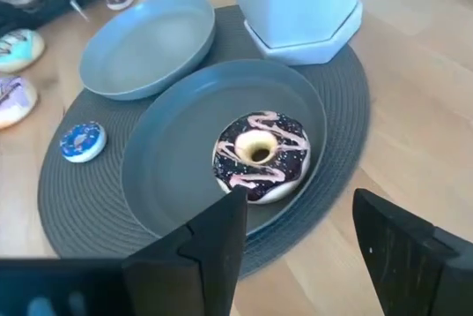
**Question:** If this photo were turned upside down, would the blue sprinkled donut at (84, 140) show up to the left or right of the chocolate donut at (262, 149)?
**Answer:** Right

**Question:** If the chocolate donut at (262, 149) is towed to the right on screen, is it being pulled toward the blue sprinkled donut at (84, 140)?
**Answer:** No

